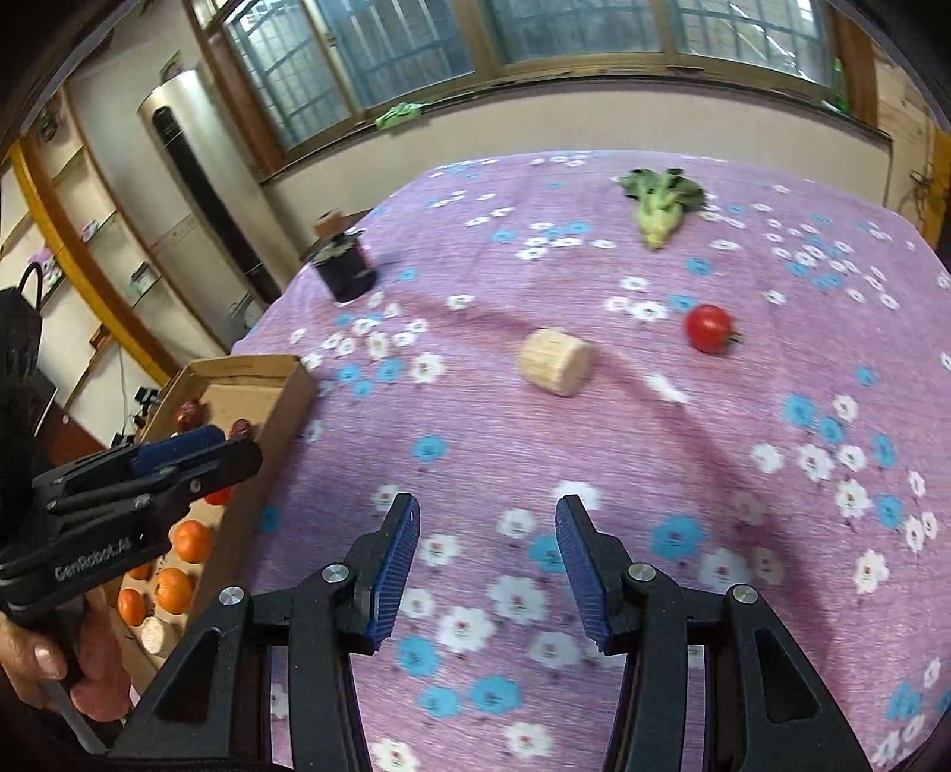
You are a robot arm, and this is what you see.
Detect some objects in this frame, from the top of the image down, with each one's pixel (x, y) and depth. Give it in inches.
1. green cloth: [403, 112]; 38.6 in
2. green leafy vegetable: [663, 198]; 11.0 in
3. black cup: [342, 264]; 12.7 in
4. red tomato: [709, 329]; 7.1 in
5. beige cylindrical block: [559, 363]; 7.3 in
6. cardboard box: [275, 393]; 11.2 in
7. orange fruit: [192, 540]; 7.3 in

